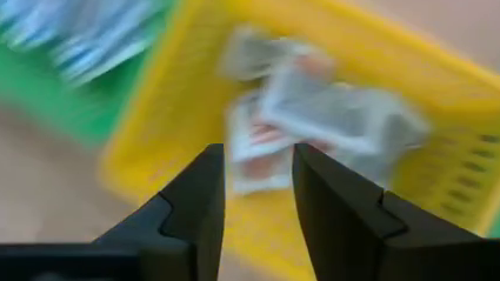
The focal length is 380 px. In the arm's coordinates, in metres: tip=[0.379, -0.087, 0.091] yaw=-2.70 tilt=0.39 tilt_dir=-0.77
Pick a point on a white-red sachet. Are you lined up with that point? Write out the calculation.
White-red sachet: pixel (257, 154)
Spot straight below the gripper: (277, 139)
Error right in the picture ≈ -0.011 m
Error up in the picture ≈ -0.008 m
Picture right, in the arm's axes = (cos(yaw), sin(yaw)) = (cos(-2.70), sin(-2.70)) = (-0.904, -0.427)
Picture up, in the arm's axes = (-sin(yaw), cos(yaw)) = (0.427, -0.904)
Move = error right × picture right + error up × picture up = -0.011 × (-0.904, -0.427) + (-0.008) × (0.427, -0.904) = (0.007, 0.012) m
Goal = tip + move = (0.379, -0.087) + (0.007, 0.012) = (0.386, -0.075) m
Length of the move = √(0.007² + 0.012²) = 0.014 m
Lined up (within 0.02 m)? 0.014 < 0.02, so yes
